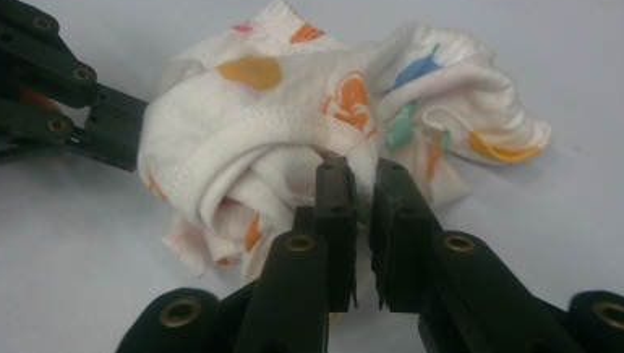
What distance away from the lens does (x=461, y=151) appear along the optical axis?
0.138 metres

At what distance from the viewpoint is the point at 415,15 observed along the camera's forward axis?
202 mm

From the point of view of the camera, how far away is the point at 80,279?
140mm

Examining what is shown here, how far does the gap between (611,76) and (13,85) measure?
0.258 m

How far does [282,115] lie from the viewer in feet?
0.279

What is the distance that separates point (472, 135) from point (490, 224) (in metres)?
0.037

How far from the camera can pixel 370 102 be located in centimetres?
9.4

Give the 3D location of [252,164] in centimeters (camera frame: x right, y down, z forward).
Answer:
(-1.4, -0.3, 8.4)

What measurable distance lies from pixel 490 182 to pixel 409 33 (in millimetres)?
70

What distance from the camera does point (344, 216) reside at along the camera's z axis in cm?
7.2

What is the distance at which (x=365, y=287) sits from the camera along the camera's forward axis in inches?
4.51

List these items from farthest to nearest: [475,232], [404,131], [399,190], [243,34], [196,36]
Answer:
1. [196,36]
2. [243,34]
3. [475,232]
4. [404,131]
5. [399,190]

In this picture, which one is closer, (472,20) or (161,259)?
(161,259)

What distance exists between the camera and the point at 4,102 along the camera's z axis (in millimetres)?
116

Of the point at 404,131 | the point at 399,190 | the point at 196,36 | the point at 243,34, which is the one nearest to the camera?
the point at 399,190

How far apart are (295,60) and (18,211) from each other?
145 millimetres

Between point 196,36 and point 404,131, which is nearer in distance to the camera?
point 404,131

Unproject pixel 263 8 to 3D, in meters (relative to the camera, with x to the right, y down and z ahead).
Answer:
(-0.028, -0.096, 0.199)

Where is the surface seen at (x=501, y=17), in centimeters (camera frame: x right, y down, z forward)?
(10.8, -9.1, 19.5)

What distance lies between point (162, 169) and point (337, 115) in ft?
0.147

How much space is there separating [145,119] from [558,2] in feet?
0.756

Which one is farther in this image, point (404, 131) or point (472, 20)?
point (472, 20)

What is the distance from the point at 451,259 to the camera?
0.212ft
